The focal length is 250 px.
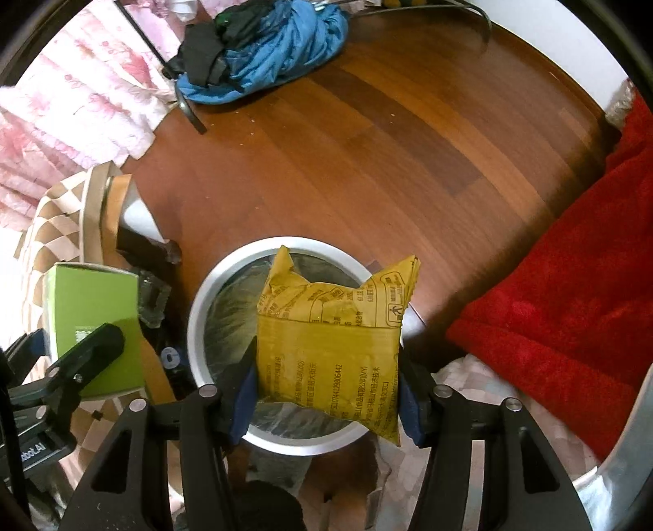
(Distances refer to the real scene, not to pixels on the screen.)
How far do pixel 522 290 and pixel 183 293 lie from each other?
0.744 metres

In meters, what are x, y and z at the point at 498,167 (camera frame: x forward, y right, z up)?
(0.505, 0.458, 0.292)

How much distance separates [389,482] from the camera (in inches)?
6.15

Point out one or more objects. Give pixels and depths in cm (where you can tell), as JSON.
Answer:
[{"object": "red blanket", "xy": [571, 286]}, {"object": "round white-rimmed trash bin", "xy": [212, 286], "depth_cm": 27.8}, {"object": "yellow snack packet", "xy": [330, 335], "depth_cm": 9.4}]

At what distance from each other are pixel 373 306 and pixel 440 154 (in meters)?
0.616

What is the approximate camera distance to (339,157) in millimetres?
587

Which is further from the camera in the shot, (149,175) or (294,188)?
(149,175)

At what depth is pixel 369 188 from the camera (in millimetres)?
560

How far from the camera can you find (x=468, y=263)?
0.491 meters

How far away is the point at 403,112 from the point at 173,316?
86.9 cm

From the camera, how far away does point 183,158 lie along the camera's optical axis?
27.68 inches

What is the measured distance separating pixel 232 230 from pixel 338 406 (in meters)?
0.602

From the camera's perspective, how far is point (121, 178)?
36.2cm

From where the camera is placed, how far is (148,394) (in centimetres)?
26.3

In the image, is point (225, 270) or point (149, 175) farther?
point (149, 175)

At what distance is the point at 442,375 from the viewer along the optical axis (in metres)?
0.251

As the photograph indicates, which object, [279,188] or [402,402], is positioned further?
[279,188]

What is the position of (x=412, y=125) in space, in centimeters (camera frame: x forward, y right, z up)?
(56.6, 23.6, 41.3)
